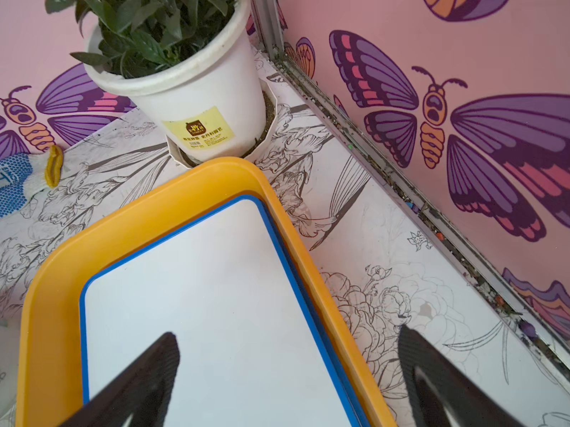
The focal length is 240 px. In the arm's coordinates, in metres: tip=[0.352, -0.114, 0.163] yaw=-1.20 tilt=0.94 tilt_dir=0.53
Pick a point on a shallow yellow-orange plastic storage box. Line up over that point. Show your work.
Shallow yellow-orange plastic storage box: at (226, 178)
Going straight down, the gripper lands at: (319, 341)
Gap right in the image ≈ -0.086 m
Gap up in the image ≈ 0.142 m
Image right, in the arm's axes = (cos(yaw), sin(yaw)) = (cos(-1.20), sin(-1.20)) = (0.362, -0.932)
Image up, in the arm's axes = (-sin(yaw), cos(yaw)) = (0.932, 0.362)
Move = gap right * image right + gap up * image up = -0.086 * (0.362, -0.932) + 0.142 * (0.932, 0.362) = (0.101, 0.132) m
Goal = tip + move = (0.352, -0.114) + (0.101, 0.132) = (0.453, 0.018) m
Distance to move = sqrt(0.101^2 + 0.132^2) = 0.166 m
Lined up already (within 0.02 m)? 0.166 >= 0.02, so no
